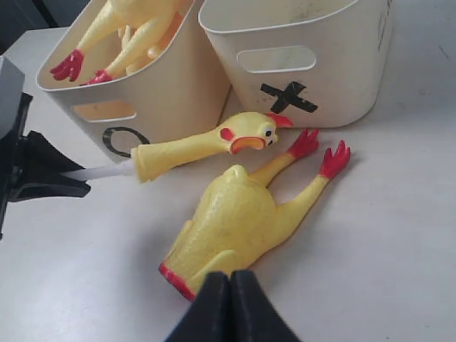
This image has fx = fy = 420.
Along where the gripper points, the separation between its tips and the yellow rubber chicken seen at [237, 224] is 9 inches.
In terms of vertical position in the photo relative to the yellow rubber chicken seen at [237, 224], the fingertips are further down.
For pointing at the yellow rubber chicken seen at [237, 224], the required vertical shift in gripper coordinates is down.
